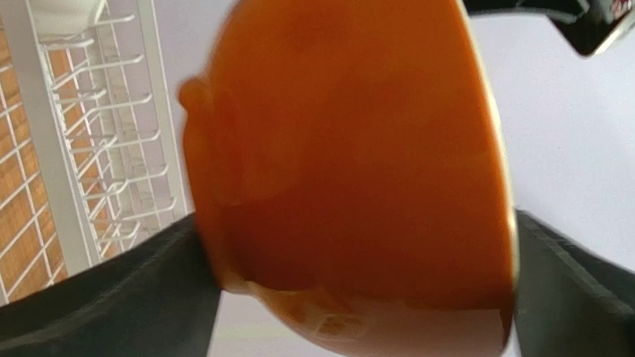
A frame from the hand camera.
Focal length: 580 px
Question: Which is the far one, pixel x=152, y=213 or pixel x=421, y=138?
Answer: pixel x=152, y=213

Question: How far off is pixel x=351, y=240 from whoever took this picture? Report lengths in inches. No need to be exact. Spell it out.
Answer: four inches

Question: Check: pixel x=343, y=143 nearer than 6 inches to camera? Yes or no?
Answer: yes

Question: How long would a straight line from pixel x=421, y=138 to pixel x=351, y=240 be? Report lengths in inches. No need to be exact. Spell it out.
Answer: one inch

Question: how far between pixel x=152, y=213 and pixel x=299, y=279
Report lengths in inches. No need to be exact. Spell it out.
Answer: twenty-one inches

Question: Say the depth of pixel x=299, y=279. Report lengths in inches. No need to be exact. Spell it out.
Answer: four inches

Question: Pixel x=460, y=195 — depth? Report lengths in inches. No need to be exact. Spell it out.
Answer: four inches

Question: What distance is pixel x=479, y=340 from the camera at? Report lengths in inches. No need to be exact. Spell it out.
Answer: four inches

